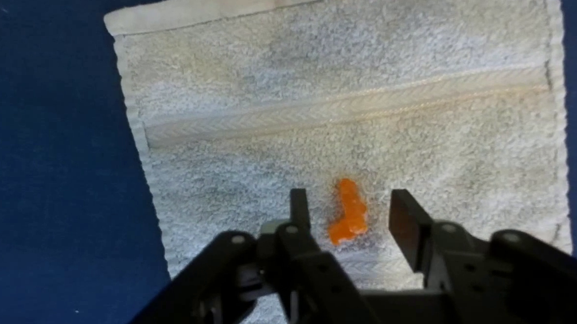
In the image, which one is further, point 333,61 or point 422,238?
point 333,61

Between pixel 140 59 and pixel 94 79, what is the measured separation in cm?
3.1

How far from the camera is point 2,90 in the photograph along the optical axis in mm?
205

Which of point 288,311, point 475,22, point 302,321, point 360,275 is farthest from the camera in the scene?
point 360,275

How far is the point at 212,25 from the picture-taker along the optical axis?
0.630 feet

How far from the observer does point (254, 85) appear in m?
0.198

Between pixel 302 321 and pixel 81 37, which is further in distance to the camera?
pixel 81 37

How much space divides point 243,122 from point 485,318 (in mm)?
153

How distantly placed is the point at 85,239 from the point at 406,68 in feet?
0.702

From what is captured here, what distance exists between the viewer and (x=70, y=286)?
226 mm

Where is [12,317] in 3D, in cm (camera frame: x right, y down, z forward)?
(-18.0, 10.2, 23.2)

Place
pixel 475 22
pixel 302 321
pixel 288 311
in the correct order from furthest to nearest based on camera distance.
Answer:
pixel 475 22
pixel 288 311
pixel 302 321

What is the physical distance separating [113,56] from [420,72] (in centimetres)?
16.8

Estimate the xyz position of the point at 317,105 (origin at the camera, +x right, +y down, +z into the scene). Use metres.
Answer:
(0.016, -0.031, 0.197)

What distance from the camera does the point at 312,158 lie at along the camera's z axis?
7.95 inches

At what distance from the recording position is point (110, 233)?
0.714 ft

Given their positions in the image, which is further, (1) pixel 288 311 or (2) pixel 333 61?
(2) pixel 333 61

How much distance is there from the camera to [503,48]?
0.189 m

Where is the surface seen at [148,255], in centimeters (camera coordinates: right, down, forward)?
(-8.6, 5.8, 21.9)

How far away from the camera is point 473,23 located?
0.187m

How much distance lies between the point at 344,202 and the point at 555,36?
13.9 cm

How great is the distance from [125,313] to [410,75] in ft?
0.737

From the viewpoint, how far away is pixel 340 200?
20.4 centimetres
